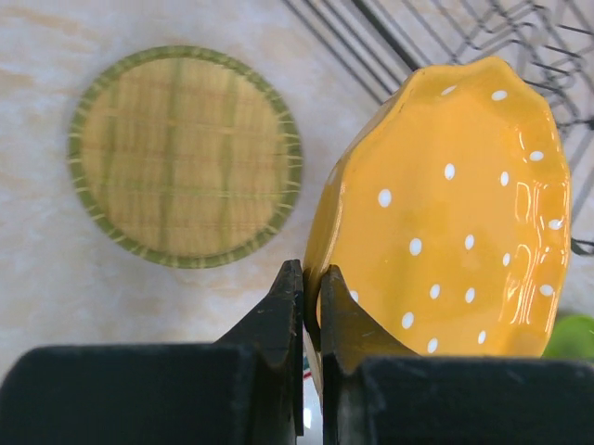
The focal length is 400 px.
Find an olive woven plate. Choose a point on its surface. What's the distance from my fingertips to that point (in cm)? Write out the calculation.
Where the fingertips would meet: pixel (312, 274), depth ≈ 14.9 cm
Olive woven plate: pixel (184, 143), depth ≈ 32.7 cm
Forward = object depth − fingertip depth = 32.7 − 14.9 = 17.8 cm
Right of the fingertips ≈ -10.5 cm
Down from the fingertips ≈ -8.4 cm
Distance = √(forward² + right² + down²) = √(17.8² + (-10.5)² + (-8.4)²) = 22.3 cm
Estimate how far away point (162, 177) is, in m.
0.318
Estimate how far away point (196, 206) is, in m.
0.326
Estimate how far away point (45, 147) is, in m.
0.298
